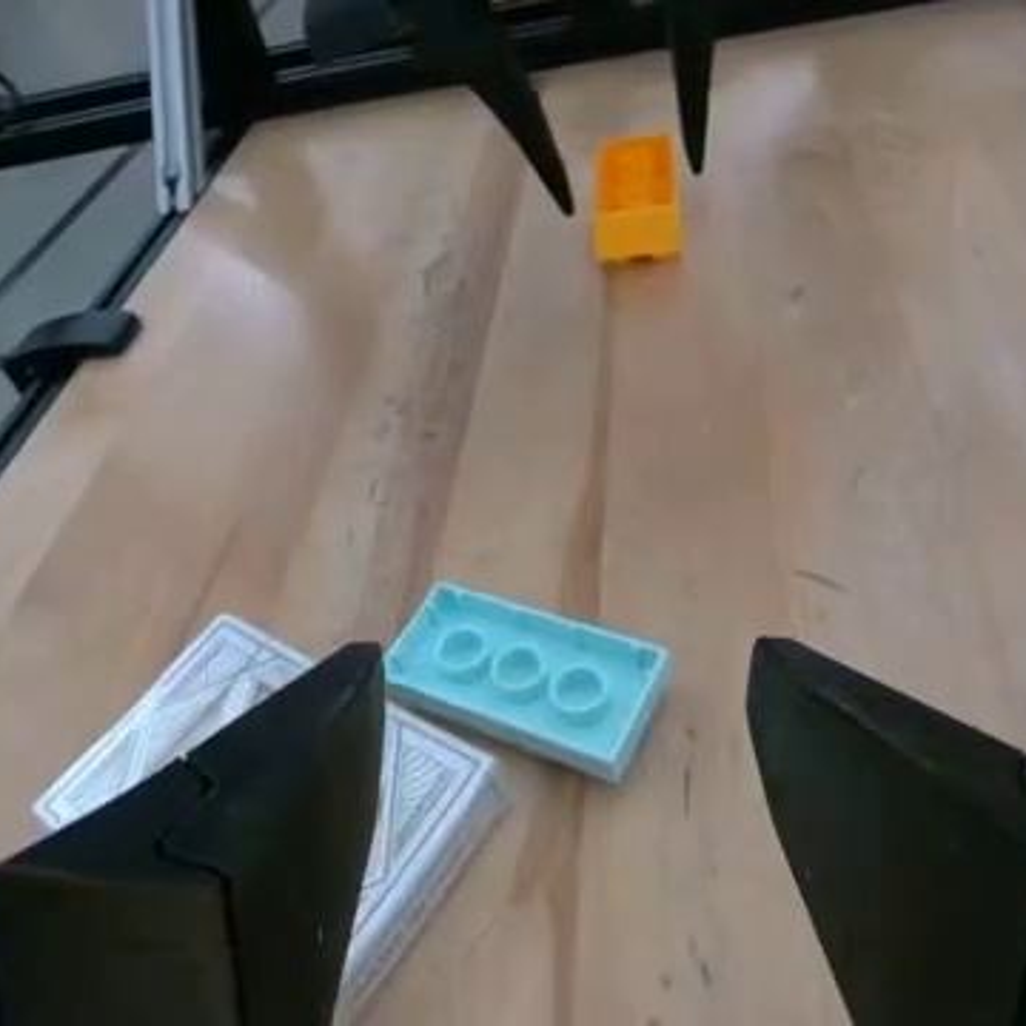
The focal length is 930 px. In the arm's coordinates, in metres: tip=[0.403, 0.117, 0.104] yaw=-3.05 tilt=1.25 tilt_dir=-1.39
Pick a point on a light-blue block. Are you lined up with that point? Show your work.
Light-blue block: pixel (528, 676)
Spot straight below the gripper: (662, 1014)
Offset right in the picture: about -0.019 m
Offset up in the picture: about 0.073 m
Picture right, in the arm's axes = (cos(yaw), sin(yaw)) = (cos(-3.05), sin(-3.05)) = (-0.996, -0.091)
Picture up, in the arm's axes = (-sin(yaw), cos(yaw)) = (0.091, -0.996)
Move = offset right * picture right + offset up * picture up = -0.019 * (-0.996, -0.091) + 0.073 * (0.091, -0.996) = (0.026, -0.071) m
Goal = tip + move = (0.403, 0.117) + (0.026, -0.071) = (0.429, 0.046) m
Distance to move = sqrt(0.026^2 + (-0.071)^2) = 0.076 m
Lined up (within 0.02 m)? 0.076 >= 0.02, so no
